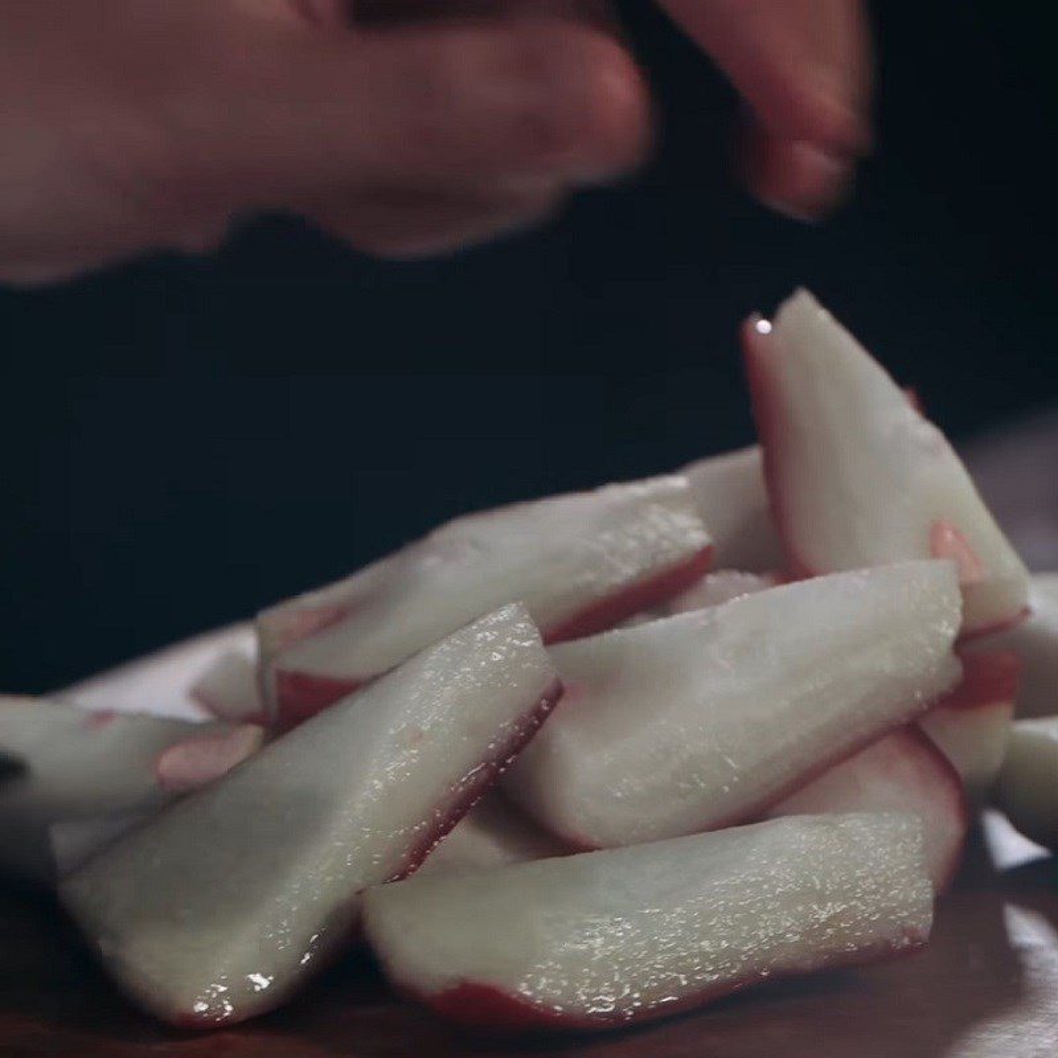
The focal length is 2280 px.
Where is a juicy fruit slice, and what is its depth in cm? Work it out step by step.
Pixel: (655, 922)
Endpoints: (385, 962), (929, 882)
Span in the image = sqrt((929 - 385)**2 + (962 - 882)**2) = 550 px
Real span ~ 5.5 cm
Distance = focal length * real span / span in the image = 2280 * 5.5 / 550 = 22.8 cm
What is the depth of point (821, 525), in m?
0.286
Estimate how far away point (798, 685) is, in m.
0.252
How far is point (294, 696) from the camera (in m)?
0.265
